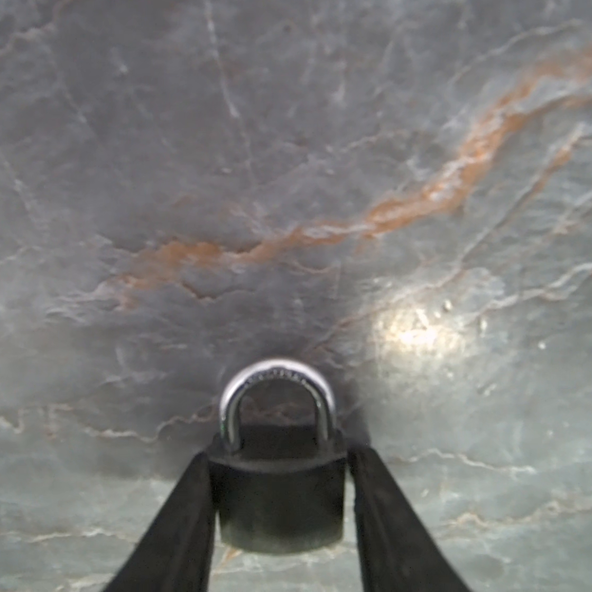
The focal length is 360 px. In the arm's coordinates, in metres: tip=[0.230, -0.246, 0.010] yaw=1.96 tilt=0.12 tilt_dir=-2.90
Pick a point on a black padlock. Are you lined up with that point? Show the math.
Black padlock: pixel (277, 501)
Going straight down, the gripper lands at: (275, 476)
Gap right in the picture: about 0.000 m
Gap up in the picture: about 0.004 m
Picture right, in the arm's axes = (cos(yaw), sin(yaw)) = (cos(1.96), sin(1.96)) = (-0.379, 0.925)
Picture up, in the arm's axes = (-sin(yaw), cos(yaw)) = (-0.925, -0.379)
Move = gap right * picture right + gap up * picture up = 0.000 * (-0.379, 0.925) + 0.004 * (-0.925, -0.379) = (-0.004, -0.002) m
Goal = tip + move = (0.230, -0.246) + (-0.004, -0.002) = (0.226, -0.248) m
Length of the move = sqrt((-0.004)^2 + (-0.002)^2) = 0.004 m
Lined up (within 0.02 m)? 0.004 < 0.02, so yes
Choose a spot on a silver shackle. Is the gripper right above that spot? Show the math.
Silver shackle: pixel (277, 391)
Going straight down, the gripper lands at: (275, 476)
Gap right in the picture: about 0.001 m
Gap up in the picture: about 0.022 m
Picture right, in the arm's axes = (cos(yaw), sin(yaw)) = (cos(1.96), sin(1.96)) = (-0.379, 0.925)
Picture up, in the arm's axes = (-sin(yaw), cos(yaw)) = (-0.925, -0.379)
Move = gap right * picture right + gap up * picture up = 0.001 * (-0.379, 0.925) + 0.022 * (-0.925, -0.379) = (-0.021, -0.007) m
Goal = tip + move = (0.230, -0.246) + (-0.021, -0.007) = (0.209, -0.253) m
Length of the move = sqrt((-0.021)^2 + (-0.007)^2) = 0.022 m
Lined up (within 0.02 m)? 0.022 >= 0.02, so no
